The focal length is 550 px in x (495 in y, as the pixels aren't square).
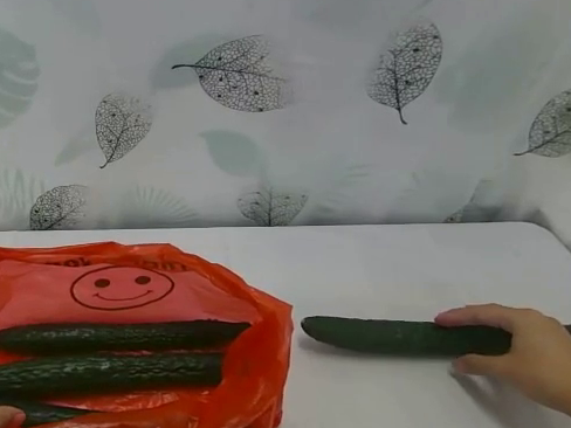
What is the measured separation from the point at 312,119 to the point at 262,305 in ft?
1.03

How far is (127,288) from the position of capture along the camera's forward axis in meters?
0.56

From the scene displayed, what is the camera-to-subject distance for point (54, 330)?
1.756 ft

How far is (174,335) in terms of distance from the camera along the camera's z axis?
22.76 inches

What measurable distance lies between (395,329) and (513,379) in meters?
0.11

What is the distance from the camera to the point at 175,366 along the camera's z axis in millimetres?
540

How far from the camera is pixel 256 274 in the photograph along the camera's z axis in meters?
0.69

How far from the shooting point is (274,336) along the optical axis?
1.513 feet

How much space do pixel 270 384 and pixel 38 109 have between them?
412 mm

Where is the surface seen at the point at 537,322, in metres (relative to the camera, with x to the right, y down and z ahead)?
(0.209, 0.103, 0.573)

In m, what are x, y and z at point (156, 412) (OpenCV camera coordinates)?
(-0.099, 0.173, 0.435)

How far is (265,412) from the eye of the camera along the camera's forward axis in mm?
471

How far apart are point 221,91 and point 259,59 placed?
5.8cm

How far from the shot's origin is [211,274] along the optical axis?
487mm

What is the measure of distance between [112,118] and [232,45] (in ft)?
0.52

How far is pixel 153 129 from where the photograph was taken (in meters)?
0.66

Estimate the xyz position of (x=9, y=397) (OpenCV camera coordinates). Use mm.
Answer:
(-255, 196, 489)
